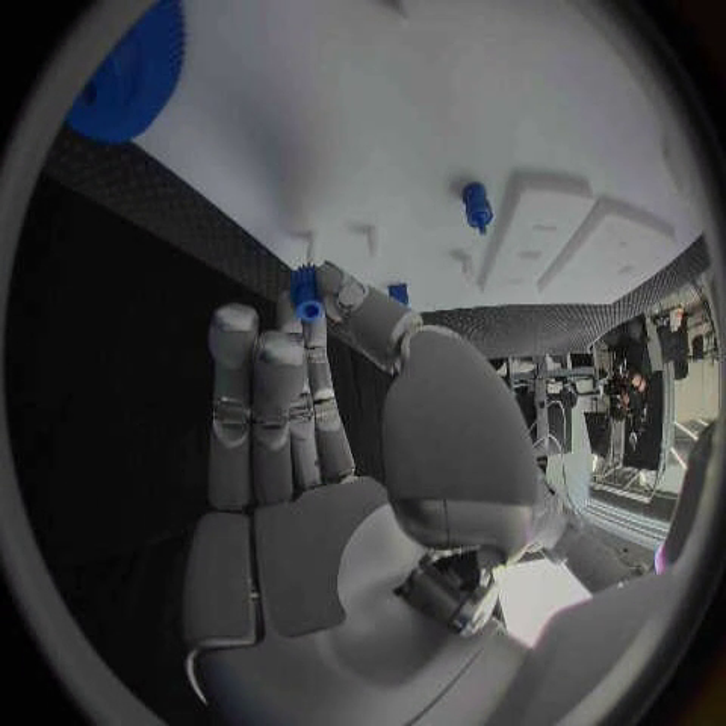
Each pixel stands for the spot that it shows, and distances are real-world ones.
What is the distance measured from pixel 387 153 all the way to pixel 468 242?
0.083 metres

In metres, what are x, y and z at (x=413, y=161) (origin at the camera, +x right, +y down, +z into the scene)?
(0.027, -0.076, 0.075)

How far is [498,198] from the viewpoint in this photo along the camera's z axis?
3.30 inches

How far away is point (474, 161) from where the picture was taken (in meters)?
0.068

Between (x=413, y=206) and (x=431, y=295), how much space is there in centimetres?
11.7

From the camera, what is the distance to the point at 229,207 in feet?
0.313

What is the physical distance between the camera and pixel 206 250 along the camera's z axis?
0.129m

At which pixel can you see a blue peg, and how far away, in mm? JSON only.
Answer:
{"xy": [478, 204], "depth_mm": 80}

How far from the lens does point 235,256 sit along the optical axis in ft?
0.468

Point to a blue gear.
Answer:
[129,77]

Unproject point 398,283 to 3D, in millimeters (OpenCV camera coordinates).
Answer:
(40, -61, 189)

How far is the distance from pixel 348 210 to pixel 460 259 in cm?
9.5

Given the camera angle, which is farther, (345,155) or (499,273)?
(499,273)

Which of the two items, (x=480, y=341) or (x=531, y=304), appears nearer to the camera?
(x=531, y=304)

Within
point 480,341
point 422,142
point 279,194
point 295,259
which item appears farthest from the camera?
point 480,341

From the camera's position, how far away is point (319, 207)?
105mm

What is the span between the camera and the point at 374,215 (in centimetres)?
11.1

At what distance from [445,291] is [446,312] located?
67 mm

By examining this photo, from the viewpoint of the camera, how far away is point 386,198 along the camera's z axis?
0.324 ft
